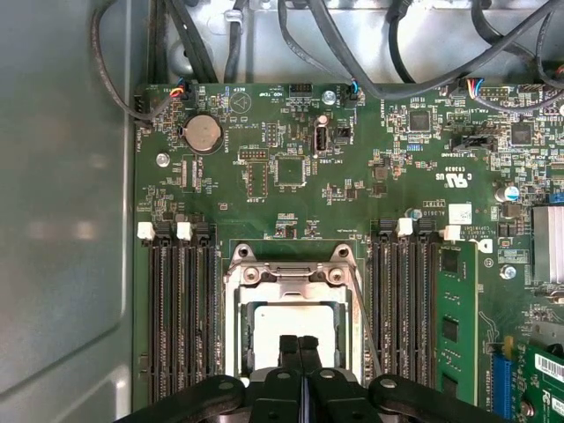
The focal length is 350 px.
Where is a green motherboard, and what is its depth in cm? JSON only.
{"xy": [429, 182], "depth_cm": 19.7}
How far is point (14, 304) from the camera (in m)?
0.113
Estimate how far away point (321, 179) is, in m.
0.197
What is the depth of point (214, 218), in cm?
19.7
